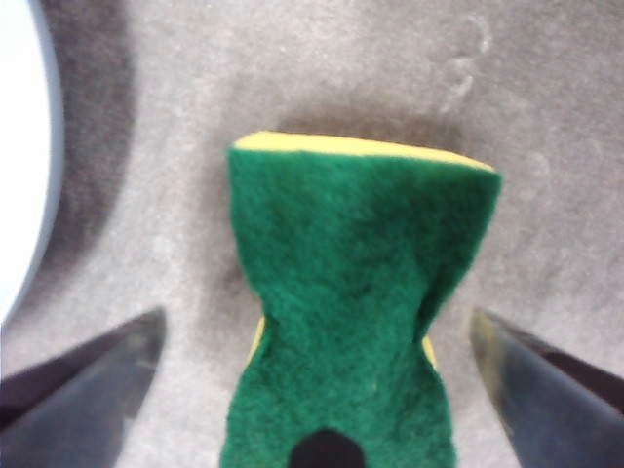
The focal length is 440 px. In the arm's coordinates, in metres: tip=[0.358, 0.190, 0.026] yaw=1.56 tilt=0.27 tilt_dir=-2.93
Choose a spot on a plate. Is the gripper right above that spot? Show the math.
Plate: pixel (19, 156)
Where the gripper would land: (319, 317)
Gap right in the image ≈ -0.090 m
Gap up in the image ≈ 0.047 m
Image right, in the arm's axes = (cos(yaw), sin(yaw)) = (cos(1.56), sin(1.56)) = (0.011, 1.000)
Image up, in the arm's axes = (-sin(yaw), cos(yaw)) = (-1.000, 0.011)
Move = gap right × image right + gap up × image up = -0.090 × (0.011, 1.000) + 0.047 × (-1.000, 0.011) = (-0.048, -0.089) m
Target = tip + move = (0.358, 0.190) + (-0.048, -0.089) = (0.310, 0.101) m
Length of the move = √((-0.048)² + (-0.089)²) = 0.101 m
Lined up (within 0.02 m)? 0.101 ≥ 0.02, so no
